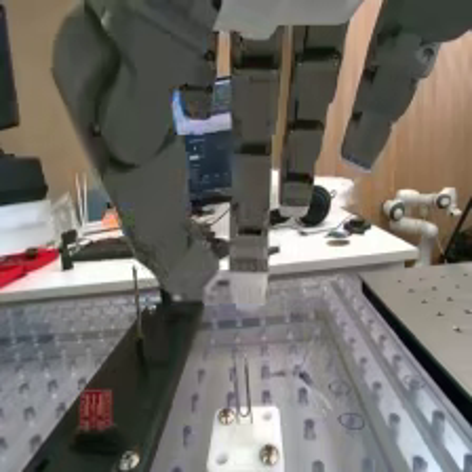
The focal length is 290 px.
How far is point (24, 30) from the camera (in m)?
2.712
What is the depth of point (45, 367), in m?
0.261
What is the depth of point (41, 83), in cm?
277.2
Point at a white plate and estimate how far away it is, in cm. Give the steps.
Position in the image: (245, 447)
Opposite edges: (211, 439), (281, 439)
Size in the image = 281 - 211 = 70 px
Real size ≈ 3.8 cm
Distance from the camera = focal length · real size / size in the image = 290 · 3.8 / 70 = 15.7 cm
